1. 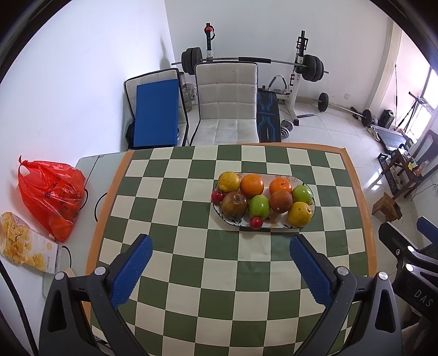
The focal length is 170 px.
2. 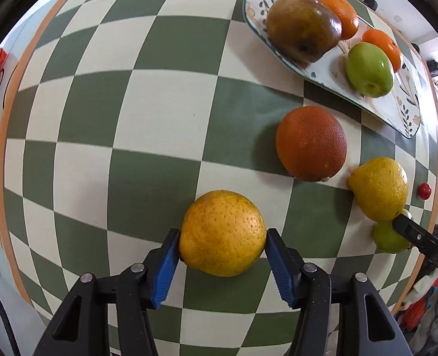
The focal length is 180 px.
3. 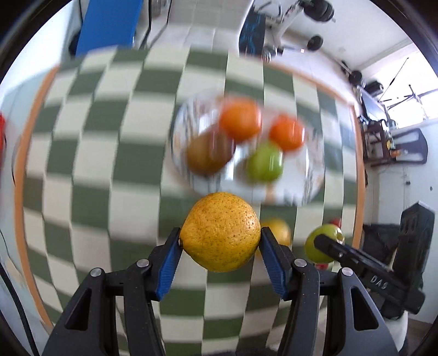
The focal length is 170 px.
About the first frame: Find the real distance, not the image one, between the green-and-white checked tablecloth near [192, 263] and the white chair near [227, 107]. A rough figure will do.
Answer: 102 centimetres or so.
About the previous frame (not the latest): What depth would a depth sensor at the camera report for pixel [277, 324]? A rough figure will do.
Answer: That's 16 centimetres.
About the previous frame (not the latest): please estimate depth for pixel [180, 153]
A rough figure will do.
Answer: About 14 centimetres.
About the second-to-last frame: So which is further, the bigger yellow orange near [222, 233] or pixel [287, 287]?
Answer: My answer is the bigger yellow orange near [222, 233].
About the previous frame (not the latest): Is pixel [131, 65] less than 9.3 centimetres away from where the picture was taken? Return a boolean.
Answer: false
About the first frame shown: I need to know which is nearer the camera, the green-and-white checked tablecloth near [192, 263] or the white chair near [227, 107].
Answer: The green-and-white checked tablecloth is nearer.
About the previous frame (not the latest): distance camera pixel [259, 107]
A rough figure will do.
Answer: Roughly 14 centimetres.
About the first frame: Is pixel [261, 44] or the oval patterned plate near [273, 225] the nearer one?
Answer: The oval patterned plate near [273, 225] sits closer.
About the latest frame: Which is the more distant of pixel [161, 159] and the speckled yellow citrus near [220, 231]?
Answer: Pixel [161, 159] is further away.
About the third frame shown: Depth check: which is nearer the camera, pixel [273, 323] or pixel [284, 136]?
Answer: That's pixel [284, 136].
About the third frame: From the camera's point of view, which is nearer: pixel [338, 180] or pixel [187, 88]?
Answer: Pixel [187, 88] is the nearer one.
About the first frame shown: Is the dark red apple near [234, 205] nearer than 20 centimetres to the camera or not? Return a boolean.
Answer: false
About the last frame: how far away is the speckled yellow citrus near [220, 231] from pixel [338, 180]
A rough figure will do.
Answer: roughly 37 centimetres
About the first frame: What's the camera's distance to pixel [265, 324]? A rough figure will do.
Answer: About 28 centimetres.
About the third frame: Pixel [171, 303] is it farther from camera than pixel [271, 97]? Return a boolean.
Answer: false
